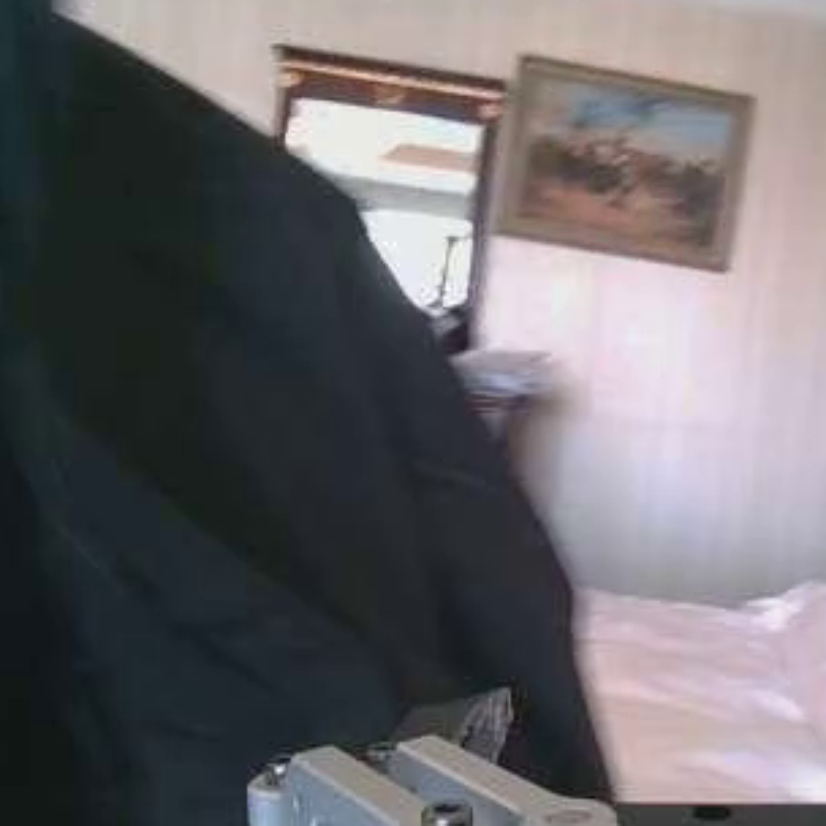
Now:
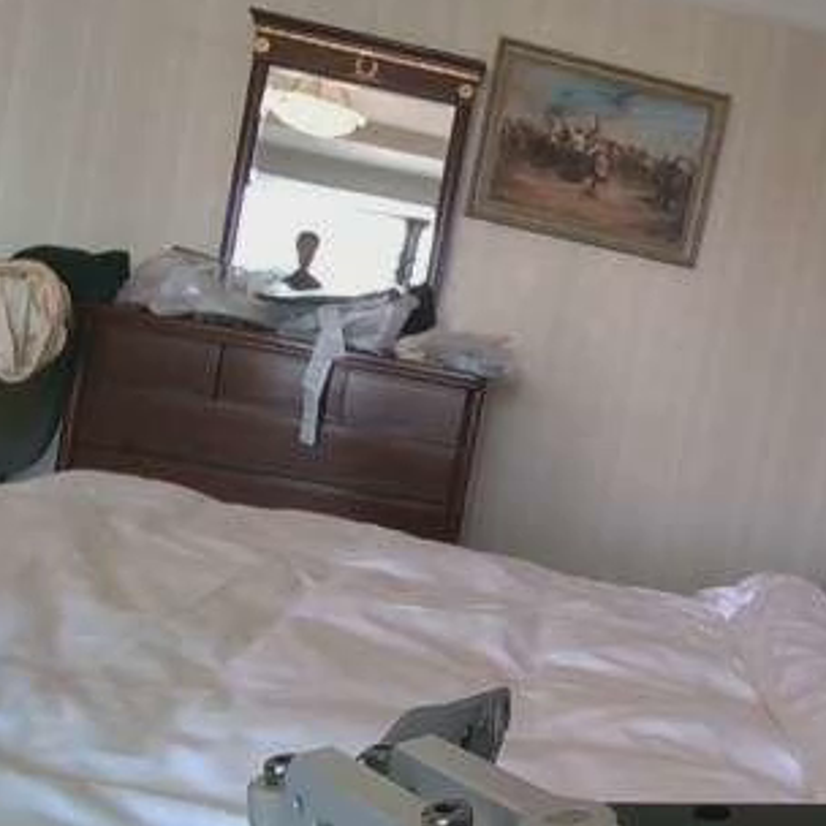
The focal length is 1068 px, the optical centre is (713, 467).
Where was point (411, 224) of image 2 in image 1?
[451, 241]
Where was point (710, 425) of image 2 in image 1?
[751, 428]
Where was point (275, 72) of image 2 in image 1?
[302, 103]
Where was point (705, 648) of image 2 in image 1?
[751, 664]
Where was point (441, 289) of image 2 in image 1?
[476, 308]
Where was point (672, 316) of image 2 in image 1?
[707, 322]
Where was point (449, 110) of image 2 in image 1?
[475, 130]
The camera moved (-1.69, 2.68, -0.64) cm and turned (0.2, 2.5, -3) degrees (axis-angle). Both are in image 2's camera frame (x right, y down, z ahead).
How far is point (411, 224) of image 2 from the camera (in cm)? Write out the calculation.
Match in image 1: (451, 241)
Lens distortion: small
With the camera's turn undone = (451, 241) rotated by (-0.2, -2.5, 3) degrees = (414, 228)
Disparity in y = 228 - 224 = 4 px, too small to triangulate
Depth: about 359.5 cm
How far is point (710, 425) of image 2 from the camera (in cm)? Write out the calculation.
Match in image 1: (751, 428)
Lens distortion: small
With the camera's turn undone = (751, 428) rotated by (-0.2, -2.5, 3) degrees = (706, 433)
Disparity in y = 433 - 425 = 8 px, too small to triangulate
Depth: about 386.7 cm
